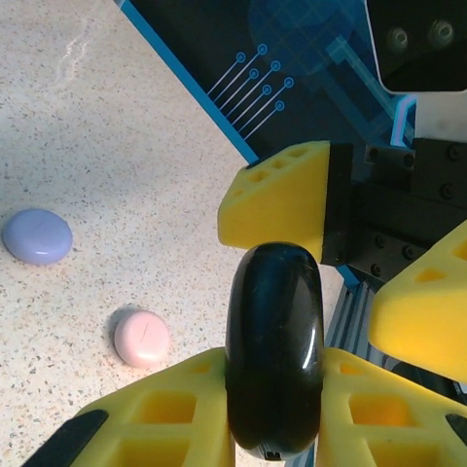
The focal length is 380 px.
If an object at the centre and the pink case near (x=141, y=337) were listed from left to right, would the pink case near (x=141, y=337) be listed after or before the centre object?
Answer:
before
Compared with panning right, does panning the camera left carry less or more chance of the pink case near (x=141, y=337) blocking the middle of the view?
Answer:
more
